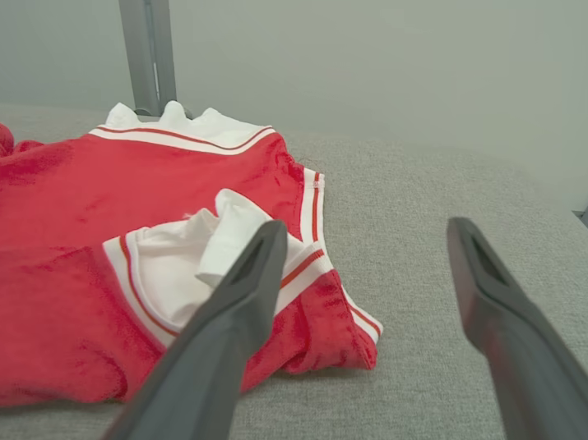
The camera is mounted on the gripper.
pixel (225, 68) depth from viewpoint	73 centimetres
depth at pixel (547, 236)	32 centimetres
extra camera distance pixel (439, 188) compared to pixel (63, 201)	9 centimetres
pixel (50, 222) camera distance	27 centimetres
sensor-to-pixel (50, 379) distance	18 centimetres
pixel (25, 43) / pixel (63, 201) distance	58 centimetres
